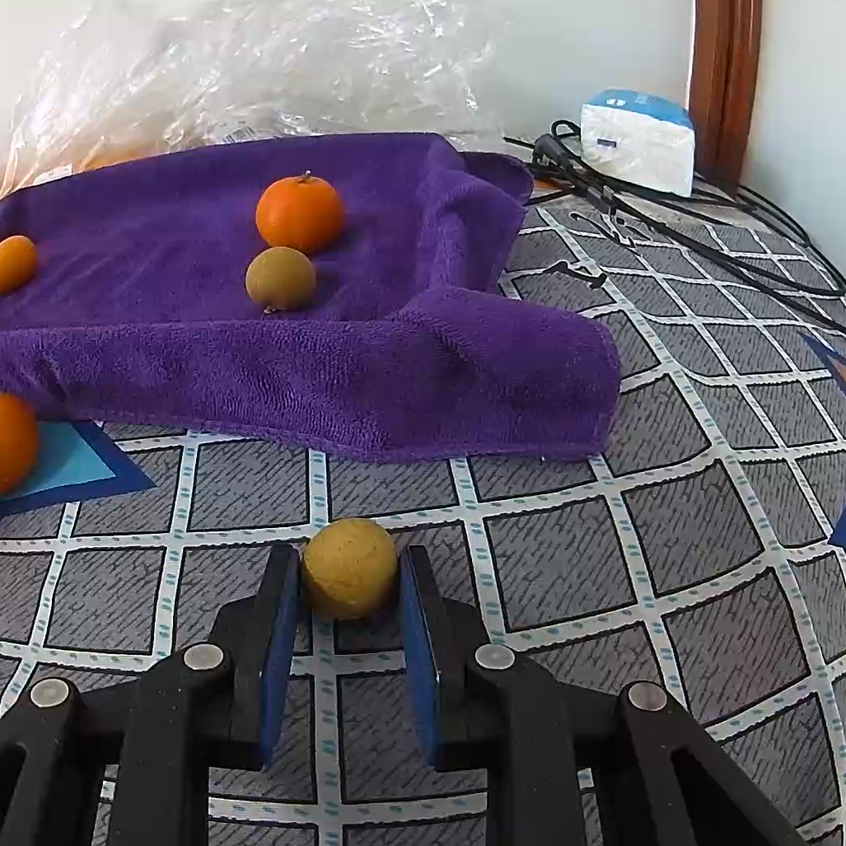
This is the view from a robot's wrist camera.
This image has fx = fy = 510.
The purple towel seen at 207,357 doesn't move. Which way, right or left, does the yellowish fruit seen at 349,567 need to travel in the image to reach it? left
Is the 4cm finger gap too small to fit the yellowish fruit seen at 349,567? no
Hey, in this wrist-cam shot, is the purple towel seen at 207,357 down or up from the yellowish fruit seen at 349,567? up
